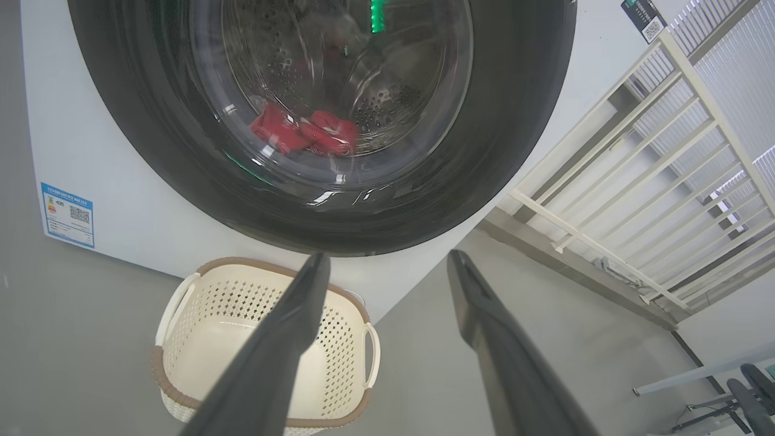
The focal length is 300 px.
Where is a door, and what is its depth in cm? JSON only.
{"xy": [502, 151], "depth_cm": 34.8}
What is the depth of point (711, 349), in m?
2.060
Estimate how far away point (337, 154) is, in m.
0.460
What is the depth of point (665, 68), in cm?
116.2
